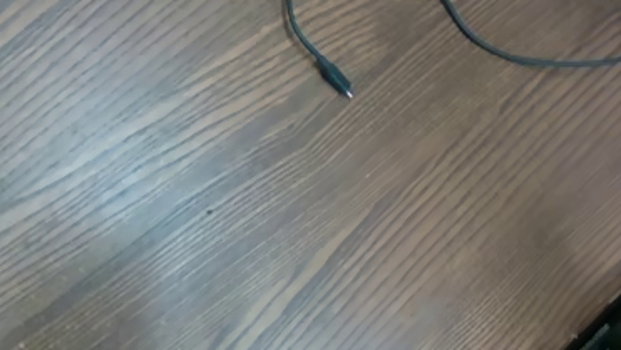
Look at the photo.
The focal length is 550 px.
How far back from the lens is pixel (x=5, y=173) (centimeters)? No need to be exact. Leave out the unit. 35
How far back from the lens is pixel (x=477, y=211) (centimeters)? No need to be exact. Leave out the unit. 48
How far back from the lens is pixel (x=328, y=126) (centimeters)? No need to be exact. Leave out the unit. 44
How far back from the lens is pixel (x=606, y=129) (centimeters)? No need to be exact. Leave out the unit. 54
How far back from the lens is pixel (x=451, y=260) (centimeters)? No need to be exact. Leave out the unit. 46
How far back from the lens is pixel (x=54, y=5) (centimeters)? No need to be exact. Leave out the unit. 38
